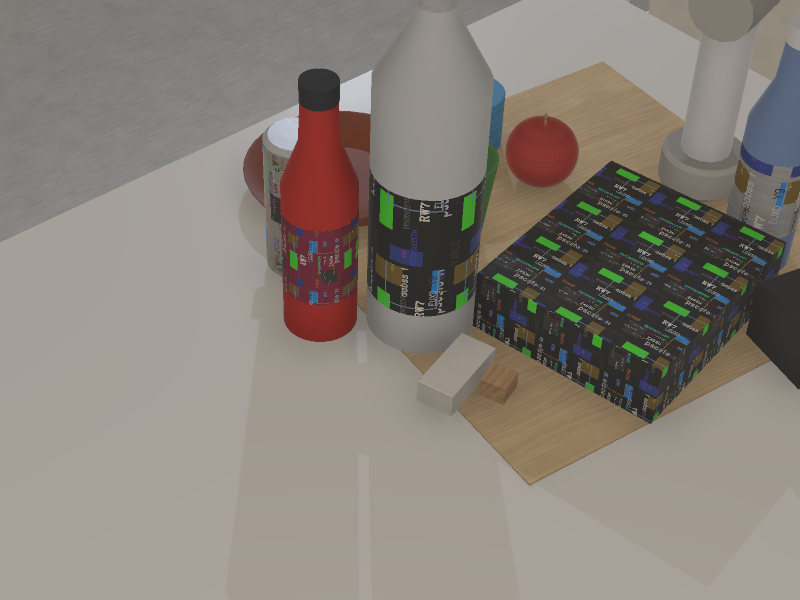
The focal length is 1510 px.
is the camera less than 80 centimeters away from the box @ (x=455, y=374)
no
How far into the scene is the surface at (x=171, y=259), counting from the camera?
It's roughly 128.2 centimeters from the lens.
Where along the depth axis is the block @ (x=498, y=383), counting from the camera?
115.8 centimeters or so.
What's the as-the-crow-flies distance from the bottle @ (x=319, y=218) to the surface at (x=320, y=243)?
The distance is about 2.4 centimeters.
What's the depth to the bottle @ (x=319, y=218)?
The bottle @ (x=319, y=218) sits about 112.7 centimeters away.
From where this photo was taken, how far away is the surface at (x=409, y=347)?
It's roughly 120.2 centimeters from the lens.
